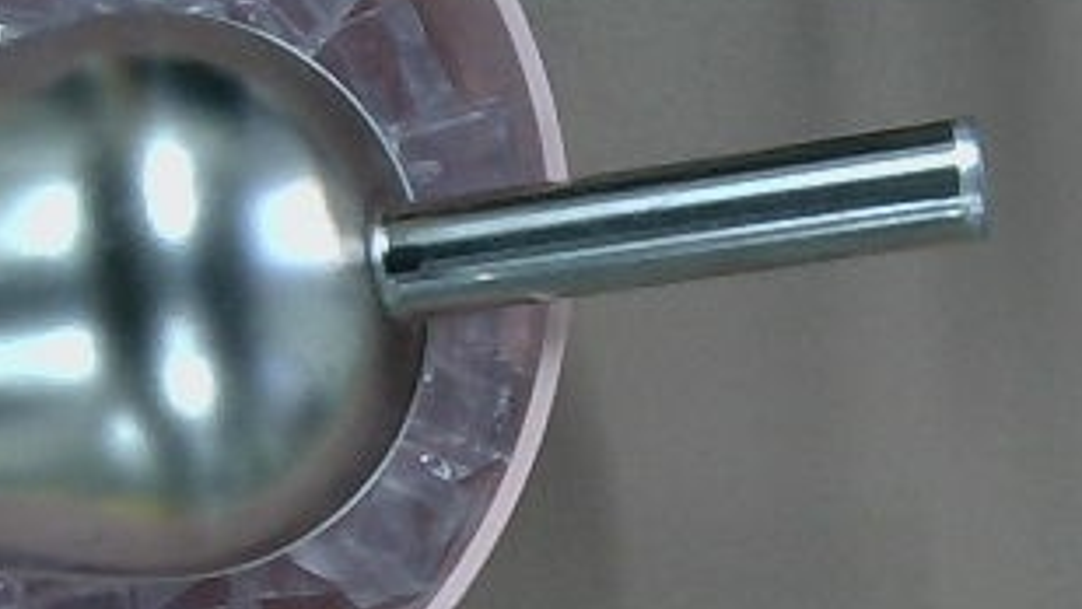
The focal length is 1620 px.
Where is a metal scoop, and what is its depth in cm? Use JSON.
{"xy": [68, 299], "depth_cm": 24.7}
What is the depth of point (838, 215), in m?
0.243
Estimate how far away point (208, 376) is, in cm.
24.9
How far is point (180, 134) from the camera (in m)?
0.246
